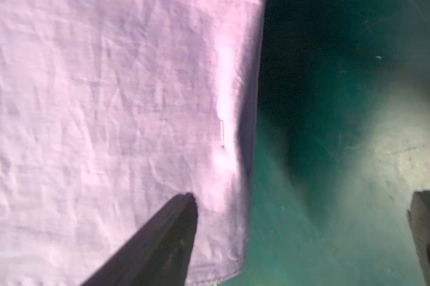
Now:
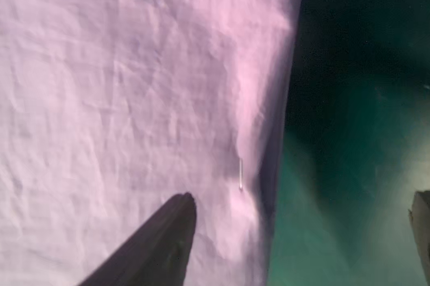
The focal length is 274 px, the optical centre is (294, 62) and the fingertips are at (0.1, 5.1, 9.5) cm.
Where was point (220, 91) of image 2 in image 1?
[201, 61]
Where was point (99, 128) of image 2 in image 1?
[89, 100]
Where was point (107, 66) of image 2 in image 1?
[95, 41]
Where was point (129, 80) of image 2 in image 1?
[117, 54]
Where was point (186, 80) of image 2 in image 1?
[169, 52]
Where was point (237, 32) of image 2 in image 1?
[214, 8]
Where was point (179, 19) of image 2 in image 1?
out of view
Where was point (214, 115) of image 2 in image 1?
[196, 82]
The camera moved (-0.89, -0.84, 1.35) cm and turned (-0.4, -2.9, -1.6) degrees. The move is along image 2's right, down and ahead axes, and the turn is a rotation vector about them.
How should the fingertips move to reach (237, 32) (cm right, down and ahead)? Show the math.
In image 1: (214, 8)
Lens distortion: small, but non-square pixels can throw off triangulation
Depth ≈ 10.1 cm
Right of the camera = (x − centre x) × depth ÷ focal length = (237 − 294) × 10.1 ÷ 274 = -2.1 cm
Down from the camera = (y − centre y) × depth ÷ focal length = (32 − 62) × 10.1 ÷ 274 = -1.1 cm
Offset = (right, down, depth) − fingertips = (-2.1, -1.1, 10.1) − (0.1, 5.1, 9.5) = (-2.2, -6.2, 0.6) cm
If I closed now, would that point be between the fingertips? no
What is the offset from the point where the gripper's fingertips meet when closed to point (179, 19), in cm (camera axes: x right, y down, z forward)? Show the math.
In image 1: out of view, so can't triangulate
Depth ≈ 9.9 cm
Right of the camera ≈ -4.2 cm
Down from the camera ≈ -1.4 cm
Offset = (right, down, depth) − fingertips = (-4.2, -1.4, 9.9) − (0.1, 5.1, 9.5) = (-4.3, -6.5, 0.4) cm
If I closed now, would that point be between the fingertips? no
